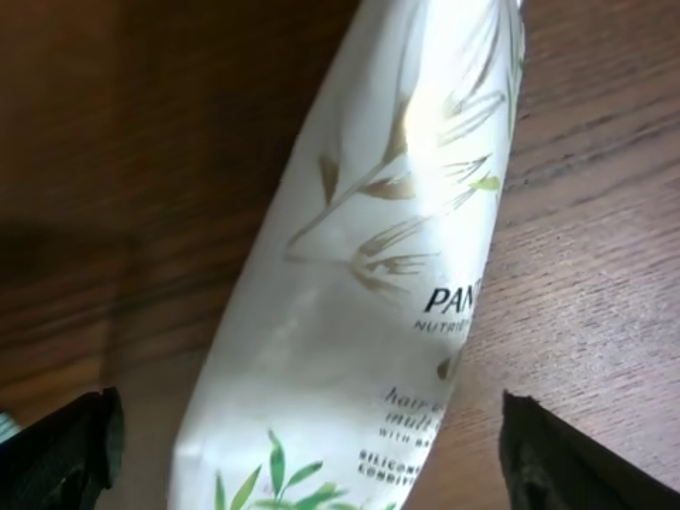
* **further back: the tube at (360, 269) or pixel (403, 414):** Pixel (403, 414)
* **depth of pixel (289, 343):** 0.092m
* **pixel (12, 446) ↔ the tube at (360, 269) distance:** 0.061m
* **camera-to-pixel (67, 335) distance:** 0.132m
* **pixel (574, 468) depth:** 0.073m
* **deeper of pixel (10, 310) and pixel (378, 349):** Pixel (10, 310)
